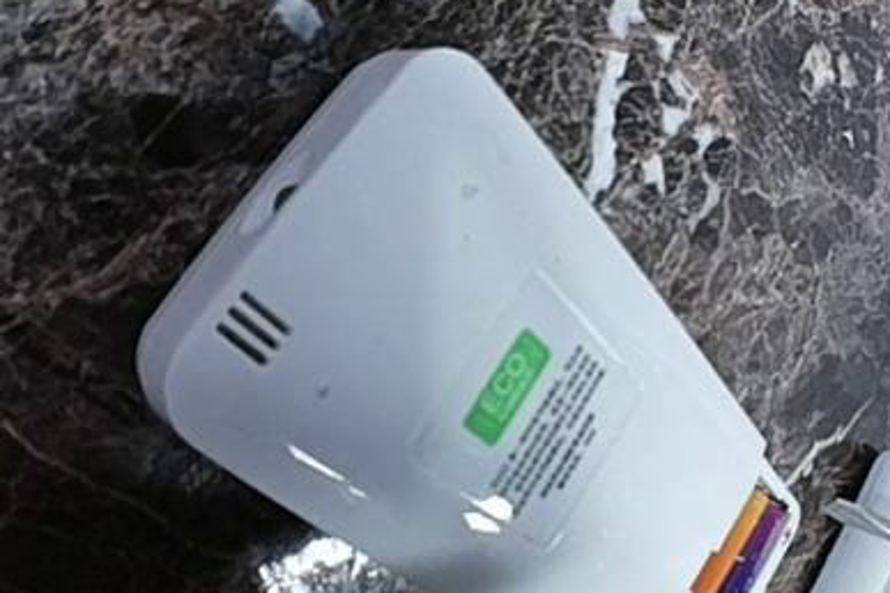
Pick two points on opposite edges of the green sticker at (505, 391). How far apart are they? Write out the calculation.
Real size ~ 1.5 cm
Edge pixels: (478, 436), (539, 338)
Size in pixels = sqrt((539 - 478)**2 + (436 - 338)**2) = 115 px
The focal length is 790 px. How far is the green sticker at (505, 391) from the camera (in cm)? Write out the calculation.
Depth = focal length * real size / size in pixels = 790 * 1.5 / 115 = 10.3 cm
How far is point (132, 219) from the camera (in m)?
0.09
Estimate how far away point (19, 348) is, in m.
0.08
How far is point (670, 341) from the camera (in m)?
0.12
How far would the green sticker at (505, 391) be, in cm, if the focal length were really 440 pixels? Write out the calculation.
Depth = focal length * real size / size in pixels = 440 * 1.5 / 115 = 5.7 cm
